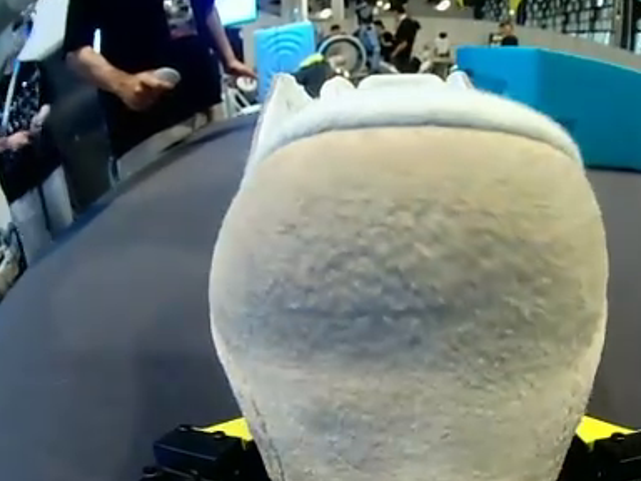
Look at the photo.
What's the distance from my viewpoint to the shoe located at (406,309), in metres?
roughly 0.046 m

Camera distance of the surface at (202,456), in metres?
roughly 0.066 m

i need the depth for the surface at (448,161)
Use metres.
roughly 0.044 m

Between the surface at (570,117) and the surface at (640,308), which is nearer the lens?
the surface at (640,308)

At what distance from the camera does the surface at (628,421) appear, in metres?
roughly 0.087 m

